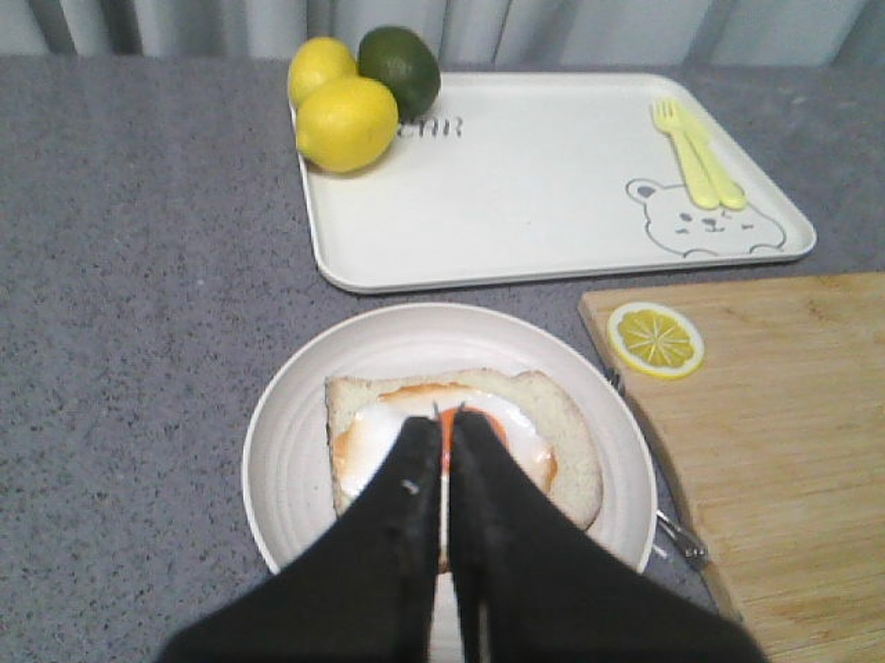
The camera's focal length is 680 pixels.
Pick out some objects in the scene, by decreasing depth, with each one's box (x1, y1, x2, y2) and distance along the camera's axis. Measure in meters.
yellow knife: [673, 102, 747, 210]; 0.544 m
yellow fork: [653, 99, 719, 209]; 0.542 m
white rectangular tray: [299, 73, 816, 293]; 0.532 m
yellow lemon: [288, 36, 357, 108]; 0.516 m
yellow lemon: [296, 76, 398, 173]; 0.472 m
lemon slice: [607, 301, 704, 378]; 0.408 m
wooden cutting board: [579, 273, 885, 663]; 0.368 m
bread slice: [325, 367, 603, 529]; 0.336 m
white round plate: [242, 302, 657, 662]; 0.331 m
metal utensil: [603, 366, 709, 570]; 0.331 m
fried egg: [332, 384, 557, 504]; 0.326 m

